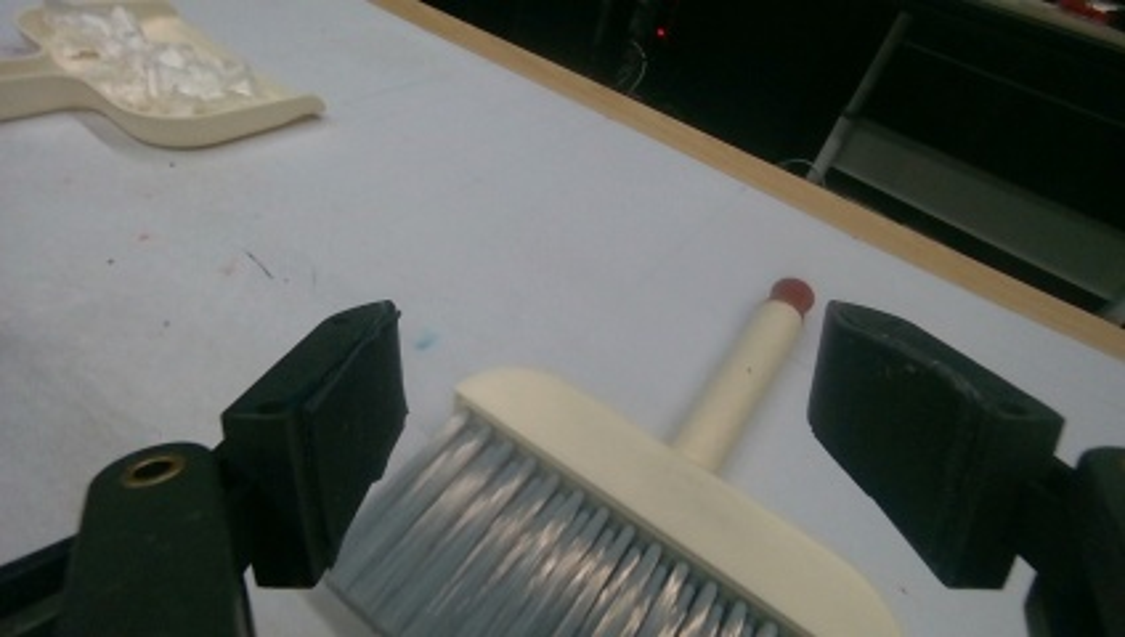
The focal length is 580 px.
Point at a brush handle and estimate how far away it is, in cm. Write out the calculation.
Location: (717, 423)
Edges: (725, 359), (768, 384)
Apparent size = sqrt((768 - 725)^2 + (384 - 359)^2) = 50 px
True size ≈ 2.1 cm
Depth = focal length * true size / apparent size = 580 * 2.1 / 50 = 24.4 cm
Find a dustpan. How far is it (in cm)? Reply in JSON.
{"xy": [43, 86], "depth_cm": 30.6}
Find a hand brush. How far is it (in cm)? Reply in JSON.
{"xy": [547, 529], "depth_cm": 17.9}
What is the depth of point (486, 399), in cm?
20.0
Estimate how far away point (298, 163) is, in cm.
32.2
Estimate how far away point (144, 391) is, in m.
0.202
